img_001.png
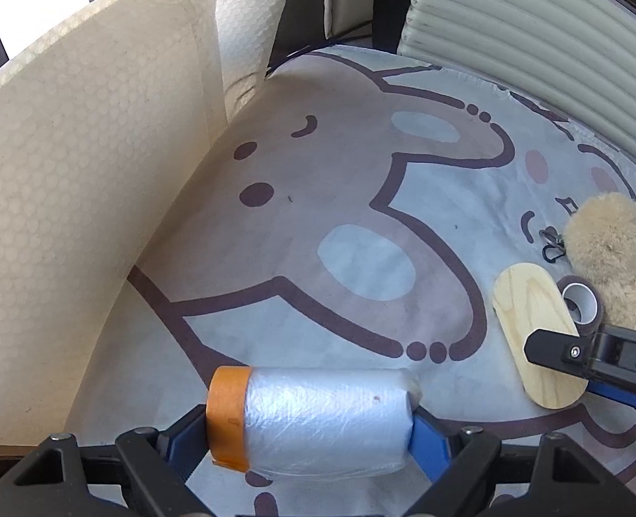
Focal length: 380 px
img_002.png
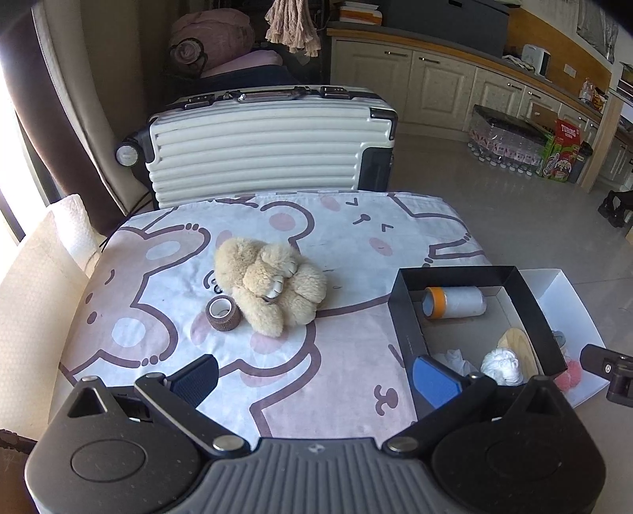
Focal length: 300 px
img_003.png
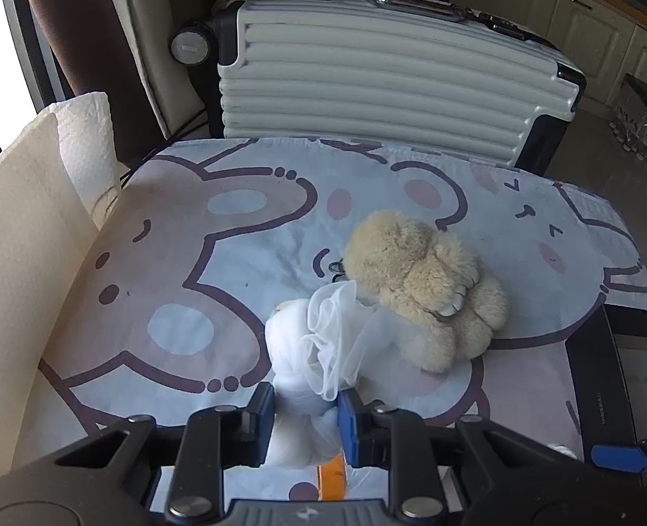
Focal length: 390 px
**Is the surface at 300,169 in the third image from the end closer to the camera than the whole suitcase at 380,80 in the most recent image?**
yes

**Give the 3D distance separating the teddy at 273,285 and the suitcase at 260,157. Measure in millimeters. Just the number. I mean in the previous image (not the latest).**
286

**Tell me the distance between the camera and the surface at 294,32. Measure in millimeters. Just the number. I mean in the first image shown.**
389

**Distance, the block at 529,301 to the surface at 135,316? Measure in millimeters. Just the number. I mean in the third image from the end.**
244

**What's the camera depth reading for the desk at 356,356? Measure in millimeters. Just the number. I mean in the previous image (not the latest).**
345

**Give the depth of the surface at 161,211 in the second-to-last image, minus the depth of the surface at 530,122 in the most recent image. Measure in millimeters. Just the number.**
68

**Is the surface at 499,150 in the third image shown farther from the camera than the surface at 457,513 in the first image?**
yes

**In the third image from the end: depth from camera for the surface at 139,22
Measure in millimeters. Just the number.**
183

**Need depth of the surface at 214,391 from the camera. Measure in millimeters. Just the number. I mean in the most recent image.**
289

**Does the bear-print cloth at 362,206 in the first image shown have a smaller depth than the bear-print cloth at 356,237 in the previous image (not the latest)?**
yes

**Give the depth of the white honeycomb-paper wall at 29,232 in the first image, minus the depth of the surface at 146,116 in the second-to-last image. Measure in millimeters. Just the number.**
-423

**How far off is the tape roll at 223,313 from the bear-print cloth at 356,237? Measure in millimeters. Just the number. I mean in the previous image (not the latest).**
252

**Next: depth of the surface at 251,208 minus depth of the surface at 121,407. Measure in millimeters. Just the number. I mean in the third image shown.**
148

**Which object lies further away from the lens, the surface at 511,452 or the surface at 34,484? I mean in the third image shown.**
surface at 511,452

